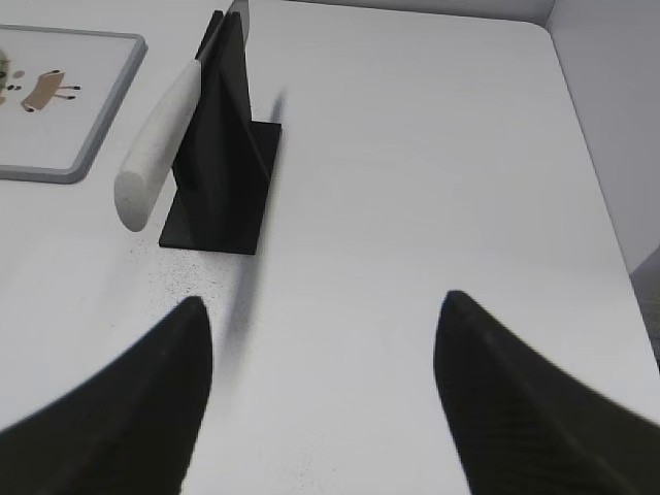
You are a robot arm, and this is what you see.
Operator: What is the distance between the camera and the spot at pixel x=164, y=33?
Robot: It's about 0.586 m away.
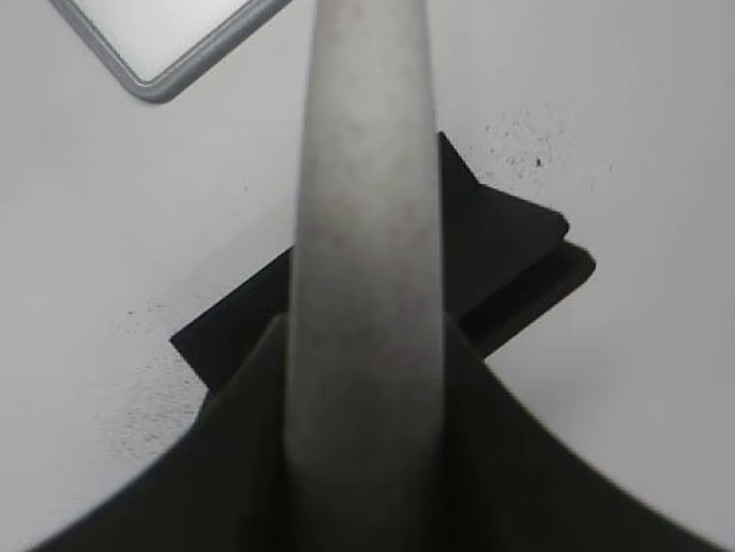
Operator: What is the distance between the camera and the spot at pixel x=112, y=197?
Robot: It's about 0.321 m away.
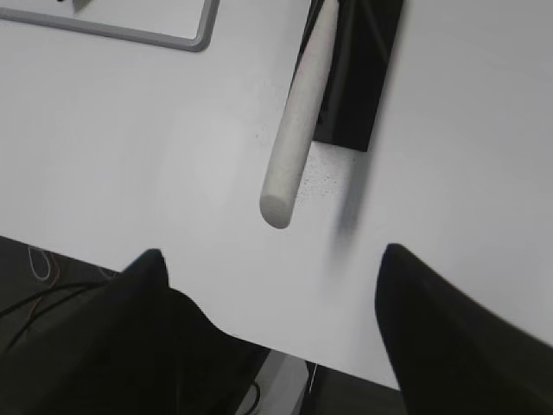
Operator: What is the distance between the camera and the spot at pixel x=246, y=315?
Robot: It's about 0.371 m away.
